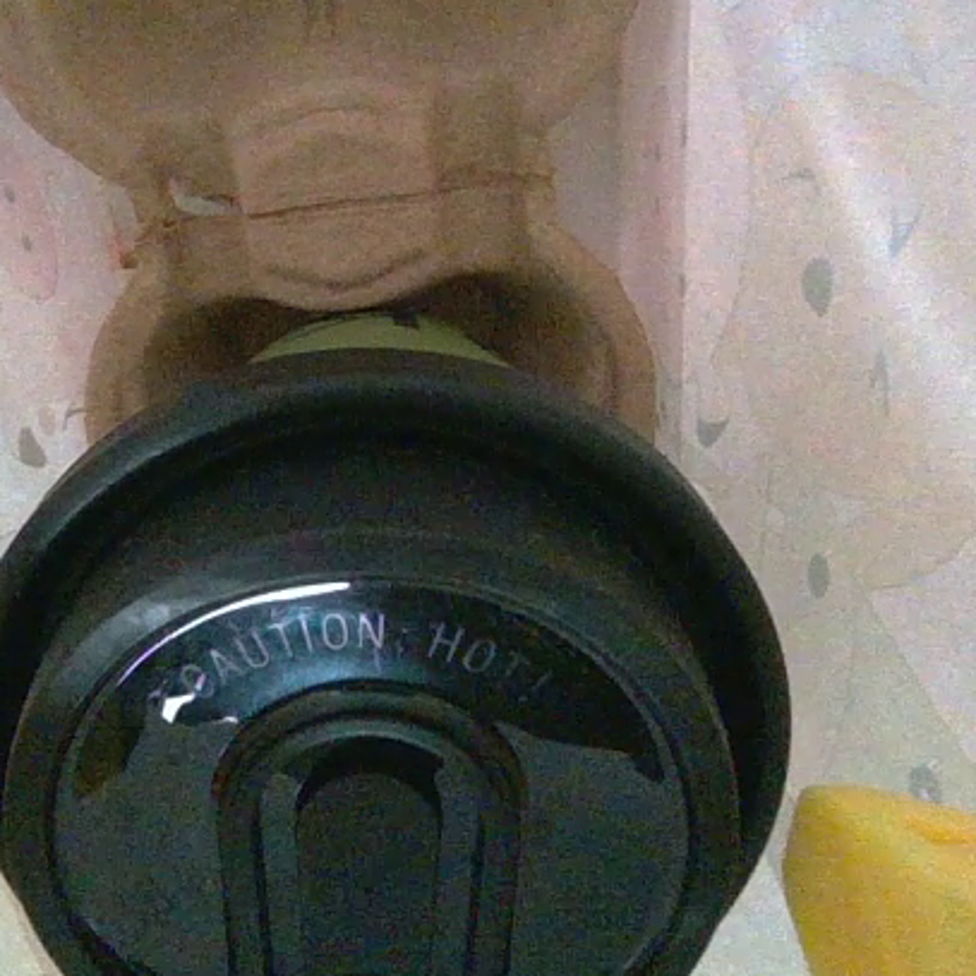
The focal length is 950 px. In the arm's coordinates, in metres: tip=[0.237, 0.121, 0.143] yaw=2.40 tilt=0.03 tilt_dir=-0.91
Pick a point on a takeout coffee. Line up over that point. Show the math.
Takeout coffee: pixel (370, 672)
Going straight down, the gripper lands at: (370, 827)
Error right in the image: about 0.001 m
Error up in the image: about 0.029 m
Image right, in the arm's axes = (cos(yaw), sin(yaw)) = (cos(2.40), sin(2.40)) = (-0.737, 0.675)
Image up, in the arm's axes = (-sin(yaw), cos(yaw)) = (-0.675, -0.737)
Move = error right * image right + error up * image up = 0.001 * (-0.737, 0.675) + 0.029 * (-0.675, -0.737) = (-0.020, -0.021) m
New position = tip + move = (0.237, 0.121) + (-0.020, -0.021) = (0.217, 0.100) m
Distance to move = sqrt((-0.020)^2 + (-0.021)^2) = 0.029 m
Already lined up (within 0.02 m)? 0.029 >= 0.02, so no
